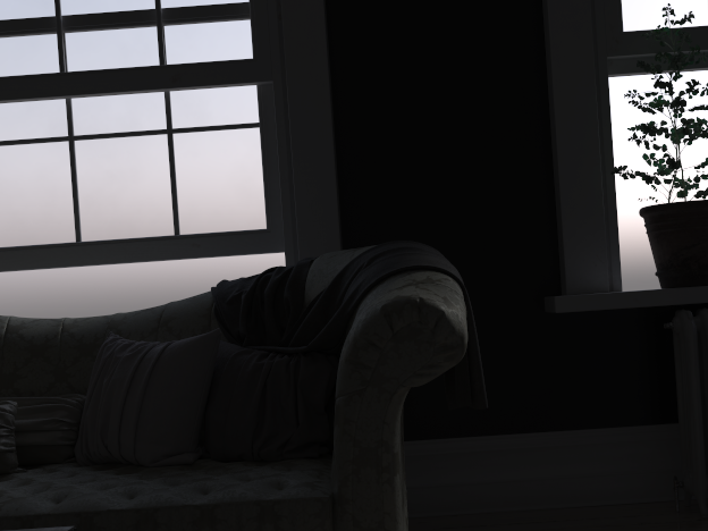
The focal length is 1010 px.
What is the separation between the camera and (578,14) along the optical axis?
4.23 meters

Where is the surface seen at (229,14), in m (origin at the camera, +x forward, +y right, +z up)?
(4.36, -0.53, 1.06)

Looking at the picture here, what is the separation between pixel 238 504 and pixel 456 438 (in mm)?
1782

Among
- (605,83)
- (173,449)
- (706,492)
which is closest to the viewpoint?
(173,449)

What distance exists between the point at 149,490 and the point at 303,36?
218 cm

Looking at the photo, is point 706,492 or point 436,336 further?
point 706,492

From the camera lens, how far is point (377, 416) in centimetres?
267

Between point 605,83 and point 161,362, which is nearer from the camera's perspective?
point 161,362

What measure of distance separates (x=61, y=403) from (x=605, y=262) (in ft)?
7.31

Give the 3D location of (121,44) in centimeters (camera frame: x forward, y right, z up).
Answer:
(438, -99, 94)

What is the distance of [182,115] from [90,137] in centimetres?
41

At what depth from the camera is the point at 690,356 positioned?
3913 mm

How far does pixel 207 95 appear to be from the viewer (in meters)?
4.40

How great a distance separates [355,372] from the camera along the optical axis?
2694 mm

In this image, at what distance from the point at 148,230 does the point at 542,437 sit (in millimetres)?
1927

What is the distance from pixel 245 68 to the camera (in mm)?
4320

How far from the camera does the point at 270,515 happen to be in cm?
269

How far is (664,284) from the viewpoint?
162 inches

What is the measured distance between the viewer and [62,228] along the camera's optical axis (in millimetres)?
4412

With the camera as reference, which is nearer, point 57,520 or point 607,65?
point 57,520

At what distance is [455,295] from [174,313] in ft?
4.38

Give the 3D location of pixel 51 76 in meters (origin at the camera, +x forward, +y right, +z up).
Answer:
(4.36, -1.28, 0.80)

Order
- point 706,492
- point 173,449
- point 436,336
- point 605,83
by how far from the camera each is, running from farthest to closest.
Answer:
point 605,83 > point 706,492 > point 173,449 > point 436,336
